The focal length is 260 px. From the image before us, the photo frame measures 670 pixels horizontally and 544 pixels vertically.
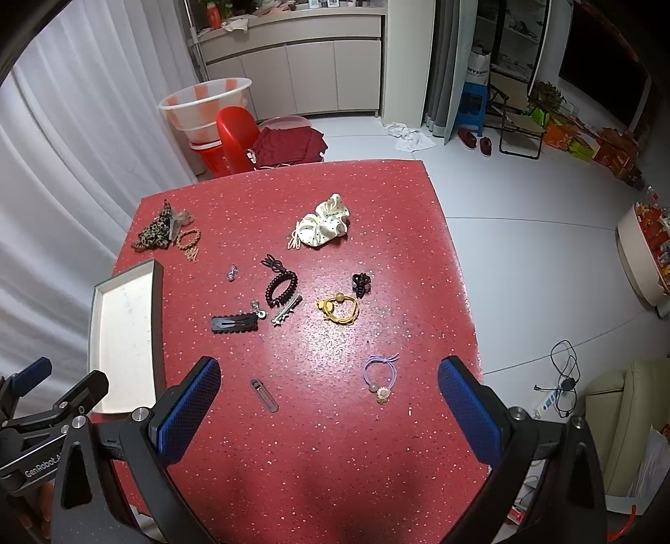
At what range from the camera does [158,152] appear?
2.781 ft

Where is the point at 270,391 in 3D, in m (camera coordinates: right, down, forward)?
(-0.084, 0.154, 0.346)

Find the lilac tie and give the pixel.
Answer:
(379, 373)

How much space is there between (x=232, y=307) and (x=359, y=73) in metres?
1.660

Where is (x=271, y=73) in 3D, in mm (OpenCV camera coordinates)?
(-353, -1344, 1190)

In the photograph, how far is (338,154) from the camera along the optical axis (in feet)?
4.607

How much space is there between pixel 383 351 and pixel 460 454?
8.07 inches

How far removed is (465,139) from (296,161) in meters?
1.279

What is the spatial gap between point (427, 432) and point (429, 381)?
0.251 ft

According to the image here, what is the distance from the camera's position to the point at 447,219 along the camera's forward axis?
113.8 centimetres

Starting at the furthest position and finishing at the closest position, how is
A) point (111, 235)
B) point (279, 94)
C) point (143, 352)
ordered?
1. point (279, 94)
2. point (111, 235)
3. point (143, 352)

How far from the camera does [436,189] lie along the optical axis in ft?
4.019

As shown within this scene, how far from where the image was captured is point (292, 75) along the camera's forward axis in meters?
1.221

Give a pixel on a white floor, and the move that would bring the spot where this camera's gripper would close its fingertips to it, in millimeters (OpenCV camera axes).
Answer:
(524, 260), offset (985, -166, 886)

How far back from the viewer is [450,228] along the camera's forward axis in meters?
1.112

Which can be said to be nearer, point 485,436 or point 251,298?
point 485,436

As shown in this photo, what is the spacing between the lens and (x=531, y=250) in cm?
103.6

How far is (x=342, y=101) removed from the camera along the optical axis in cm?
144.1

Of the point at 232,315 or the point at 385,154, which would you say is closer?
the point at 232,315
